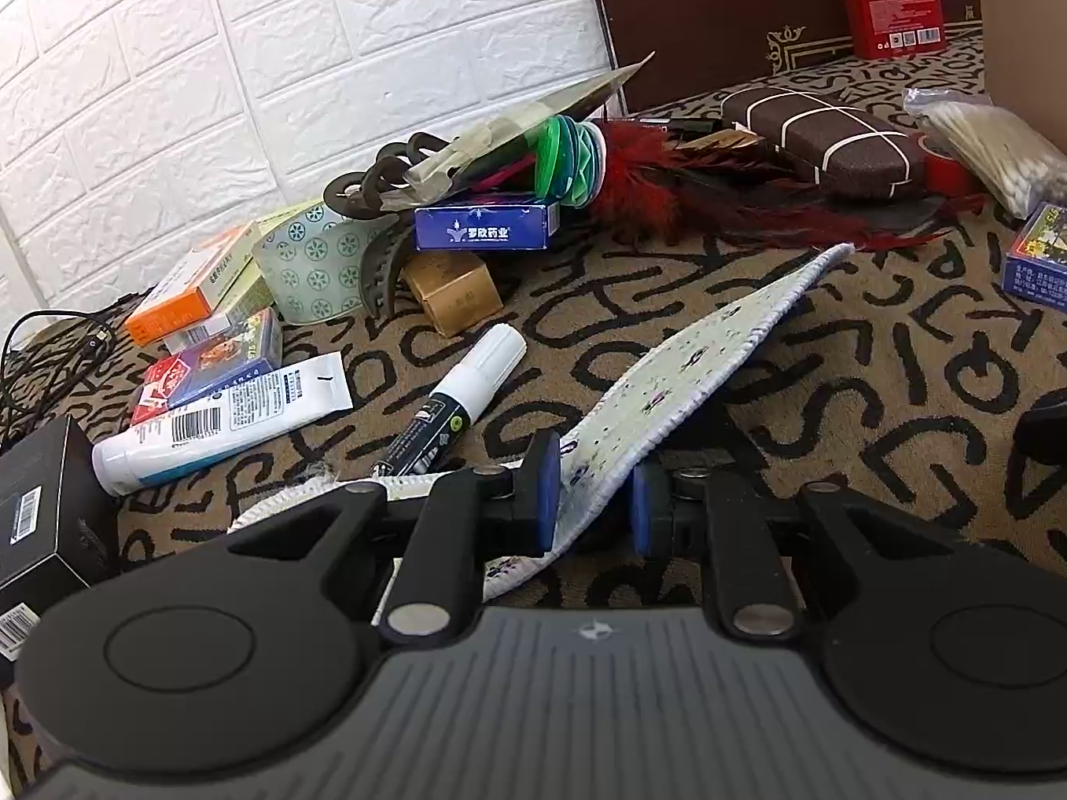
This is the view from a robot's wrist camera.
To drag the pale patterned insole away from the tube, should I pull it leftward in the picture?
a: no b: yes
a
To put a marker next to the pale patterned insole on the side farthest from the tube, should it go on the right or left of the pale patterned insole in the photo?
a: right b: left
a
